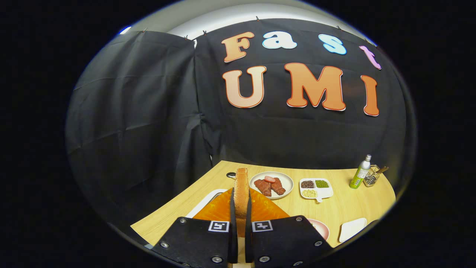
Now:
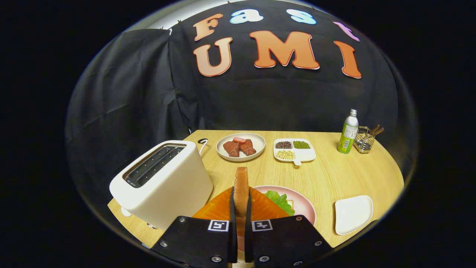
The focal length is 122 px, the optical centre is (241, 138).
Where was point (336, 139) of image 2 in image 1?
[349, 176]
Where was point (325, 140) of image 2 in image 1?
[340, 177]
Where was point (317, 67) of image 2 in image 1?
[344, 108]
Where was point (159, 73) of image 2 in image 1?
[184, 94]
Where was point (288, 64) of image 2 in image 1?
[318, 105]
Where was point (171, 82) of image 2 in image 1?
[196, 105]
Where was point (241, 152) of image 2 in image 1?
[272, 191]
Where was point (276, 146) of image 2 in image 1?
[302, 185]
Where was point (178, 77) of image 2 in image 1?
[204, 101]
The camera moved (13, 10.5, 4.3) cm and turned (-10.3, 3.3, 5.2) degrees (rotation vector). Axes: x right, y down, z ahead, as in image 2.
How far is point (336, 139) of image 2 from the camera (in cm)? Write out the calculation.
Match in image 1: (349, 176)
Lens distortion: too large to triangulate
Estimated depth ≈ 50.0 cm
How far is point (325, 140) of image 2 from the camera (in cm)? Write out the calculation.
Match in image 1: (340, 177)
Lens distortion: too large to triangulate
Estimated depth ≈ 51.3 cm
